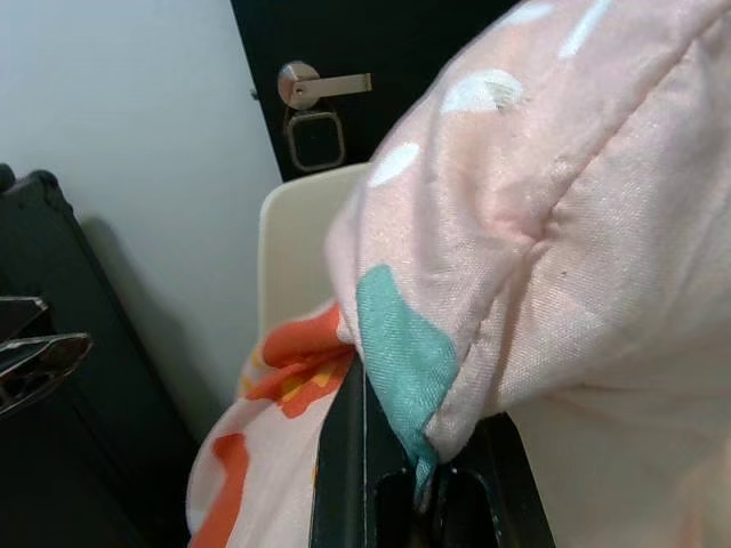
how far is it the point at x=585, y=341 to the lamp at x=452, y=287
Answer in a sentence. The camera can't see the lamp from here.
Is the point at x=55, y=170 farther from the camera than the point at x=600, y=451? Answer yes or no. yes
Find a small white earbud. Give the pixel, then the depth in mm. There isn't a small white earbud in this view.
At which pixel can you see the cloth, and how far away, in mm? x=457, y=378, 61 millimetres
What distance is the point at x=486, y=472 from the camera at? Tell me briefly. 64 millimetres or so.
